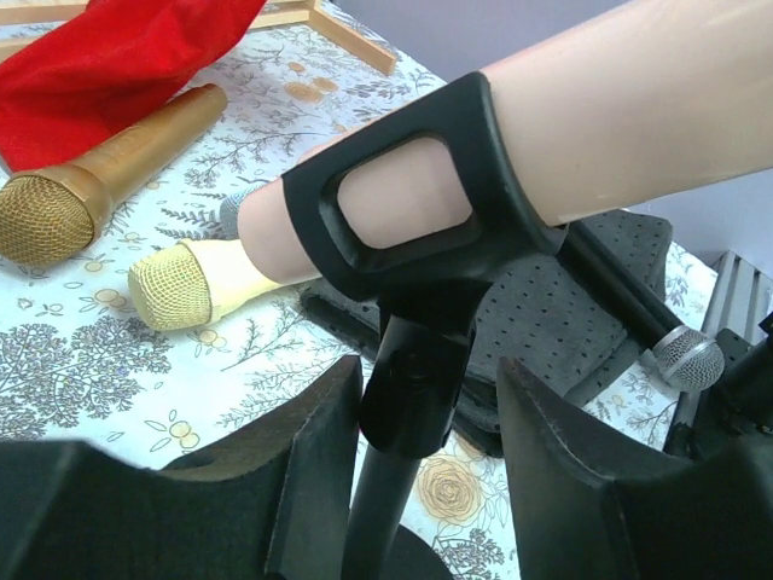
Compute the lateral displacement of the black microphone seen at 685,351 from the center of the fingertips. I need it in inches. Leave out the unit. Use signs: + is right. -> +7.7
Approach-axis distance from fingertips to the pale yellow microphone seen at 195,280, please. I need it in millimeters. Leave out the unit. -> 98
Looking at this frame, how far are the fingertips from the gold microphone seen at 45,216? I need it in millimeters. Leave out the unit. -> 236
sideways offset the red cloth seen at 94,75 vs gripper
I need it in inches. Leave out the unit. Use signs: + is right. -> -9.1
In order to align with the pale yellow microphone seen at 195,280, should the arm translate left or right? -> left
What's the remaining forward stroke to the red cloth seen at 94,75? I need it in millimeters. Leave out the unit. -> 255
